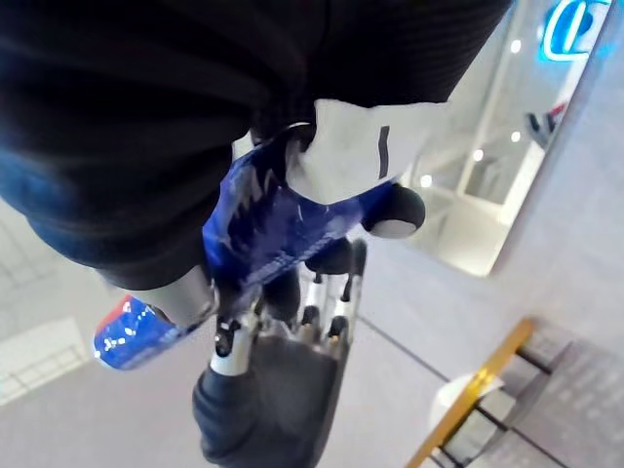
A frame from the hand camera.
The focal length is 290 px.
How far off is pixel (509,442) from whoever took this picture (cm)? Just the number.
43.5
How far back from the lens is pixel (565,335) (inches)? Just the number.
12.4
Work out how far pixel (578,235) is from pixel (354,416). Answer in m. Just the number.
0.752
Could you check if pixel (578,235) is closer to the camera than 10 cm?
No.
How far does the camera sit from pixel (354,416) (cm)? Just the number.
83.4
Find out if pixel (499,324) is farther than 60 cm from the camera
No.
